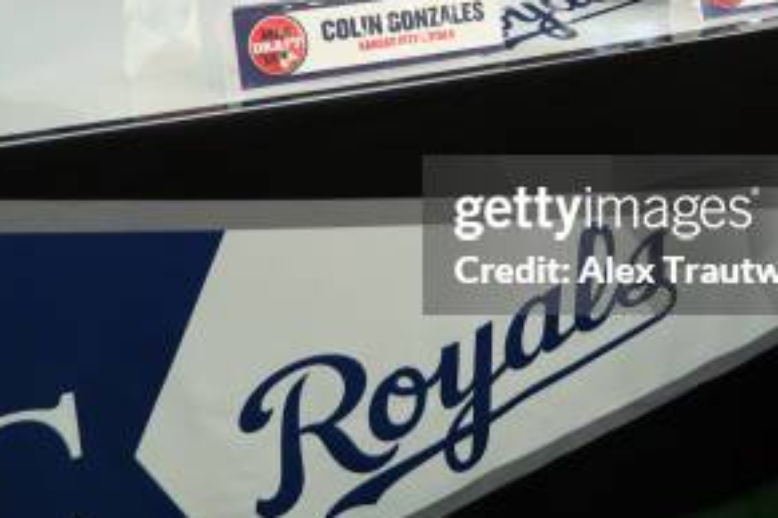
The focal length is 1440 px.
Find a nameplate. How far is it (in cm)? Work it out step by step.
Position in the image: (364, 33)
Edges: (236, 49), (501, 14)
Size in the image = sqrt((501 - 236)^2 + (49 - 14)^2) = 267 px
Physical size: about 28.0 cm
Depth = focal length * physical size / size in the image = 1440 * 28.0 / 267 = 151.0 cm
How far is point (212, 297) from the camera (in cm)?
147.8
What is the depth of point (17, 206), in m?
1.391
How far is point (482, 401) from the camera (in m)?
1.644
